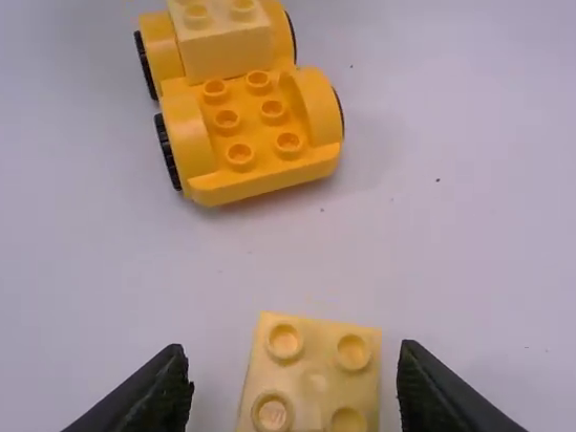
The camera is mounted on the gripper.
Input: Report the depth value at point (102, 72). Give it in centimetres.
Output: 18.2
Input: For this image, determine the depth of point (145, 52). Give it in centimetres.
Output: 15.2
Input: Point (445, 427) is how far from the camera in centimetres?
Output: 6.8
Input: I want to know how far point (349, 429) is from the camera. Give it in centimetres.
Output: 8.9
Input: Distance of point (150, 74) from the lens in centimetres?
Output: 15.5
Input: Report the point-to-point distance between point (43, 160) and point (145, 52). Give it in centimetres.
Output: 5.6
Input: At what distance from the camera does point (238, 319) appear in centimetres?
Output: 12.3
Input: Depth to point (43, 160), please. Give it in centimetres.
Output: 15.4
